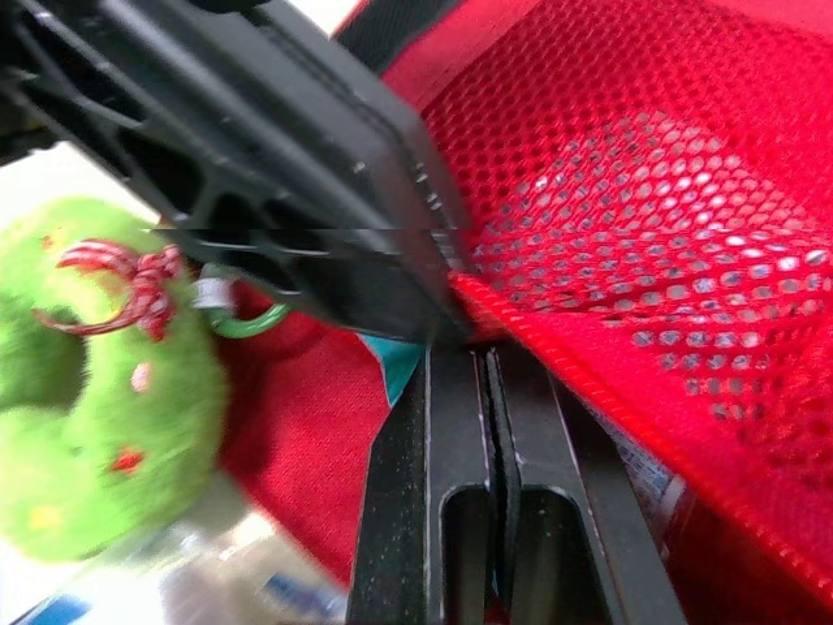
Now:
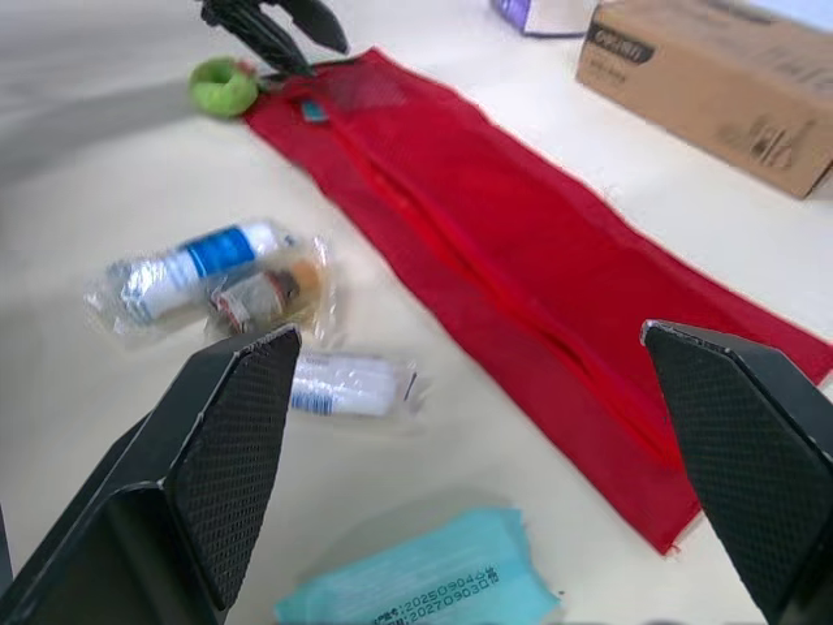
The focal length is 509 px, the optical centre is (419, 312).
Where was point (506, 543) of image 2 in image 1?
out of view
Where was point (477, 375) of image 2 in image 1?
out of view
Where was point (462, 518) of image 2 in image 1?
out of view
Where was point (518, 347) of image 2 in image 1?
out of view
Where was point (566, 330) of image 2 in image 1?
out of view
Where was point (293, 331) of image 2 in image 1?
on the gripper
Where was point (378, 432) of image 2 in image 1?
out of view
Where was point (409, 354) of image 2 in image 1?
out of view
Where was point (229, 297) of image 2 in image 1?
out of view
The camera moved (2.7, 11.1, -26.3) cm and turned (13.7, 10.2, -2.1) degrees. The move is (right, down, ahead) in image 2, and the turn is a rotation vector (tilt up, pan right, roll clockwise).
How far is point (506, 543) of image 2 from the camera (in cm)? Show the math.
Match in image 1: out of view, so can't triangulate
Estimated depth ≈ 19.0 cm
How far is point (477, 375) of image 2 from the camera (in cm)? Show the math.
Match in image 1: out of view, so can't triangulate
Estimated depth ≈ 27.0 cm
